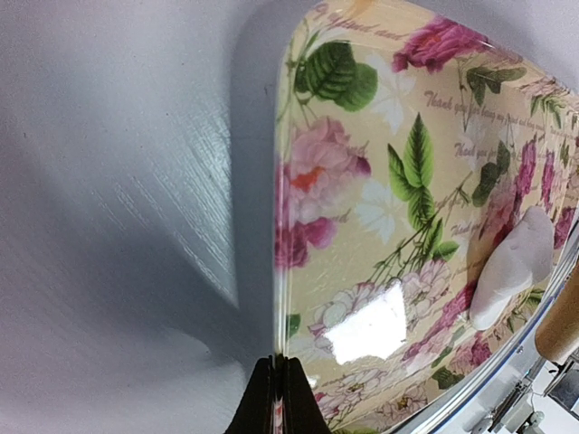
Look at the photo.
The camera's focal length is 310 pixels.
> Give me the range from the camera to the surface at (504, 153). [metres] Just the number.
0.116
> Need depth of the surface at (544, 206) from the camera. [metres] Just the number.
0.165
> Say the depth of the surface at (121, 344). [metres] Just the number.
0.074
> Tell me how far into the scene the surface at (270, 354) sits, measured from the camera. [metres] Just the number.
0.100
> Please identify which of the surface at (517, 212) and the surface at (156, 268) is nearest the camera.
surface at (156, 268)
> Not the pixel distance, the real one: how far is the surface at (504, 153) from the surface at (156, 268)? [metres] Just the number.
0.148
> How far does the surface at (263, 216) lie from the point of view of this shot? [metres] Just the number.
0.078
